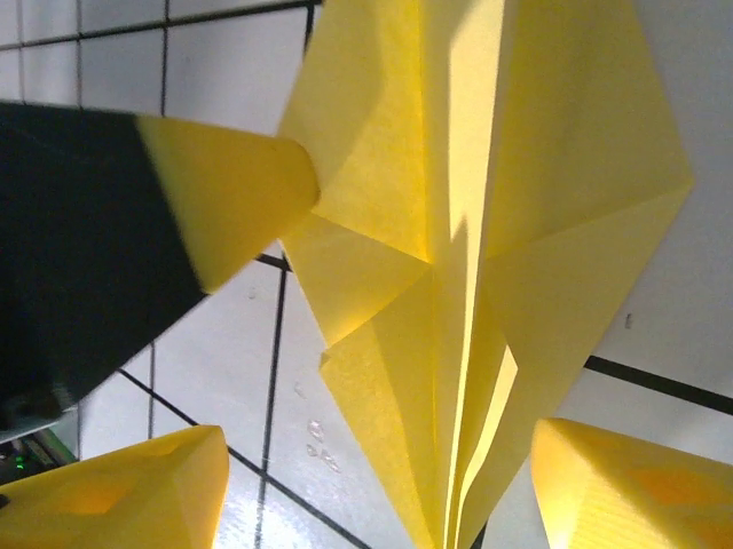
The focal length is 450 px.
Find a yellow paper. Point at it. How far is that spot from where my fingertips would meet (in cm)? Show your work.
Where the fingertips would meet: pixel (376, 446), depth ≈ 9.3 cm
Yellow paper: pixel (502, 193), depth ≈ 11.8 cm
Ahead = object depth − fingertip depth = 11.8 − 9.3 = 2.5 cm
Right of the fingertips ≈ 3.3 cm
Down from the fingertips ≈ -5.7 cm
Total distance = √(ahead² + right² + down²) = √(2.5² + 3.3² + (-5.7)²) = 7.0 cm
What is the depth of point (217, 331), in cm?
22.0
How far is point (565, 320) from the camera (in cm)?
11.6
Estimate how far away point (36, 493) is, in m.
0.066
